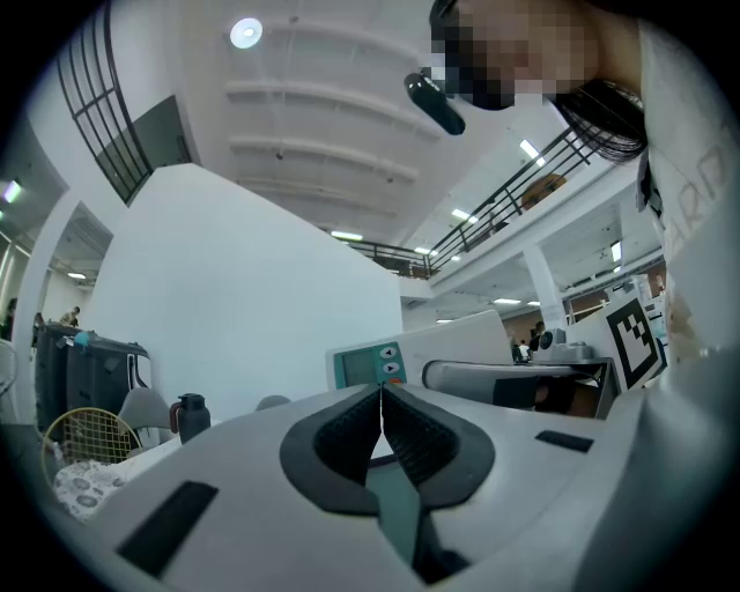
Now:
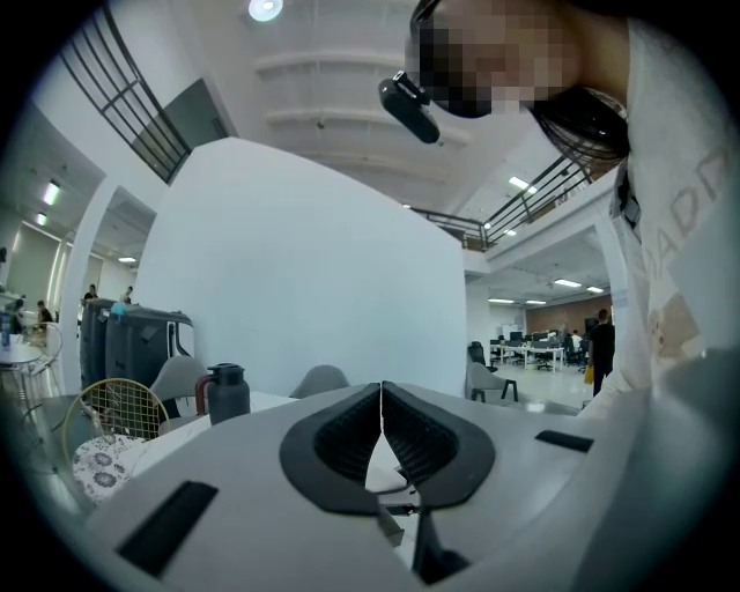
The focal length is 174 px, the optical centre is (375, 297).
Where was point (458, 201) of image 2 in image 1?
[405, 233]
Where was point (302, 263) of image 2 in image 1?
[251, 299]
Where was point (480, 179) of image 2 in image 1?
[426, 212]
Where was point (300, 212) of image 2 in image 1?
[250, 249]
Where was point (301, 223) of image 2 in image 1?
[251, 261]
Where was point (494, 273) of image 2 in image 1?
[437, 298]
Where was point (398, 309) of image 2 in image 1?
[339, 339]
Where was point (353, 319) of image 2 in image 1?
[298, 350]
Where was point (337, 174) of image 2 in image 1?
[287, 213]
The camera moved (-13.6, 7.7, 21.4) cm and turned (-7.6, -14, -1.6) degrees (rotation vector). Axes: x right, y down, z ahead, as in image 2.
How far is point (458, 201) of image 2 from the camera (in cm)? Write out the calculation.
In image 1: (405, 233)
Lens distortion: too large to triangulate
Estimated depth: about 464.8 cm
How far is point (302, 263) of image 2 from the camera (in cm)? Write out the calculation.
In image 1: (251, 299)
Lens distortion: too large to triangulate
Estimated depth: about 135.5 cm
